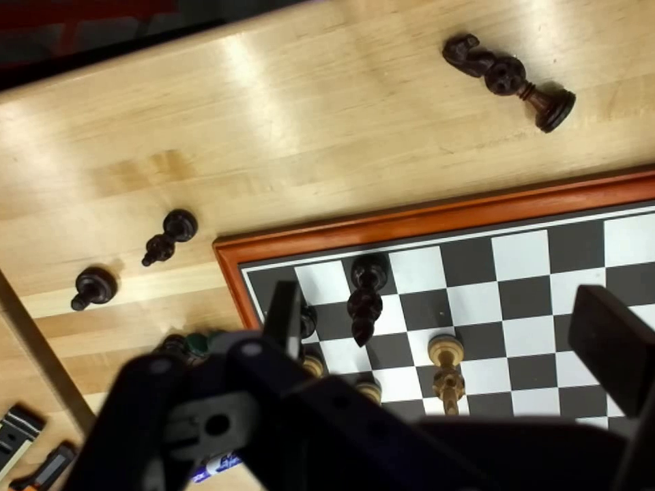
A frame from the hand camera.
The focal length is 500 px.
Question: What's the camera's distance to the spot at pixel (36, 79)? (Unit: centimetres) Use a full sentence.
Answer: Measured from the camera, the spot at pixel (36, 79) is 40.5 centimetres away.

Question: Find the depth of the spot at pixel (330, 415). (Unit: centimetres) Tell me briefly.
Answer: The depth of the spot at pixel (330, 415) is 8.6 centimetres.

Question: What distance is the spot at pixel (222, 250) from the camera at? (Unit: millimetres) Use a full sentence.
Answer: Seen from the camera, the spot at pixel (222, 250) lies at a depth of 425 millimetres.

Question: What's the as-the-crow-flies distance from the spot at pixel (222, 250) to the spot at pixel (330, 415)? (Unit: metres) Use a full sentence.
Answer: The distance of the spot at pixel (222, 250) from the spot at pixel (330, 415) is about 0.351 metres.

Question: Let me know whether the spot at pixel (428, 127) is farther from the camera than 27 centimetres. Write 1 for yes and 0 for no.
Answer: 1

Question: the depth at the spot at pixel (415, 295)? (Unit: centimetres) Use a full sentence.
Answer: Seen from the camera, the spot at pixel (415, 295) lies at a depth of 41.1 centimetres.

